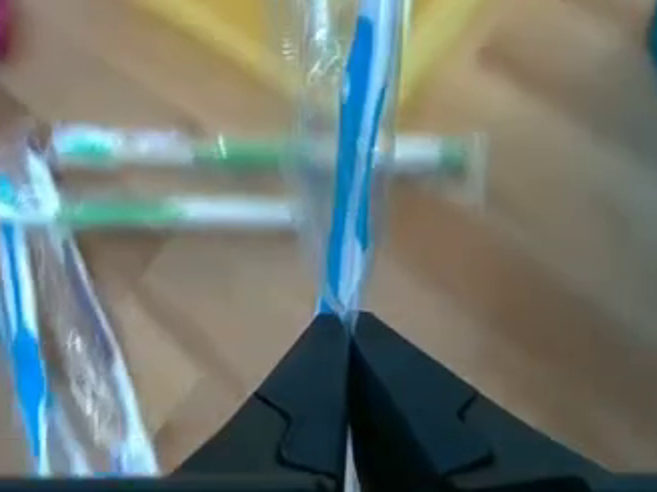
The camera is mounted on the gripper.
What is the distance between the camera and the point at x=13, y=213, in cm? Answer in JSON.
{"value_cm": 28.4}

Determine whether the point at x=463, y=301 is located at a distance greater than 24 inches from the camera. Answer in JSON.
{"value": false}

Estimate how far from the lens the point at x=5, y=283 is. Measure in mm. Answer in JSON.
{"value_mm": 287}

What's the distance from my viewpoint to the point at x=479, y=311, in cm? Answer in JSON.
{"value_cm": 26.0}

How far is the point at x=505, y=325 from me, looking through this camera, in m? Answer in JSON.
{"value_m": 0.258}

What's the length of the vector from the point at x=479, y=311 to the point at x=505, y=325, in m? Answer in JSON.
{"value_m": 0.011}

